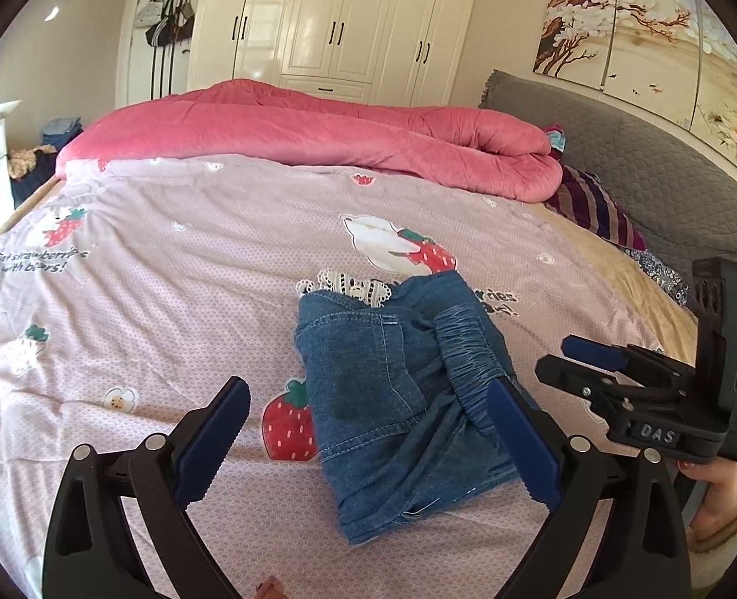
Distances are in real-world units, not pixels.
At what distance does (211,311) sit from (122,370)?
103 millimetres

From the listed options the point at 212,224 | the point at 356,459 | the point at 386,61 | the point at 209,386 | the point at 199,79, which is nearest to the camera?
the point at 356,459

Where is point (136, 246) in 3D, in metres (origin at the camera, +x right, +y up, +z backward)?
(-0.293, 0.067, -0.292)

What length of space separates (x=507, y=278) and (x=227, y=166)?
1.748ft

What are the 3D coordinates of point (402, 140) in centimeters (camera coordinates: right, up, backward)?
(7.8, 36.5, -61.9)

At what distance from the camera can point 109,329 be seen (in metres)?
0.204

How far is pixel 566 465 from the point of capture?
58mm

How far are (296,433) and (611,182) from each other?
155.7 cm

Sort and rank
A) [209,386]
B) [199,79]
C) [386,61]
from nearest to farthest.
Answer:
[209,386] < [199,79] < [386,61]

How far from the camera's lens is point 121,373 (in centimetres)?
18.1

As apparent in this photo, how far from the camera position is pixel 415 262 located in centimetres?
37.8

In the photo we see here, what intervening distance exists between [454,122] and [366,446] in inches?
42.39

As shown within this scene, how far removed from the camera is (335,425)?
0.513 ft

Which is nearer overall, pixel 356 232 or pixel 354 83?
pixel 356 232

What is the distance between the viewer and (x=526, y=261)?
0.453 metres

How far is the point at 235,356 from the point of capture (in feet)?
0.752

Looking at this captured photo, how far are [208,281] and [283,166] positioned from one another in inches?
13.86

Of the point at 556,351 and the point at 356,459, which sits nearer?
the point at 356,459

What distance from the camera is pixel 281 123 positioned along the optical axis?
1.795ft

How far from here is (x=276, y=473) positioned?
0.547 feet

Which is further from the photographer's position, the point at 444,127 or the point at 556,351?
the point at 444,127

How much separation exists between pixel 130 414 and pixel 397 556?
21.1cm

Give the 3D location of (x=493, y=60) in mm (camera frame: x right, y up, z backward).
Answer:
(1088, 2075, -1806)
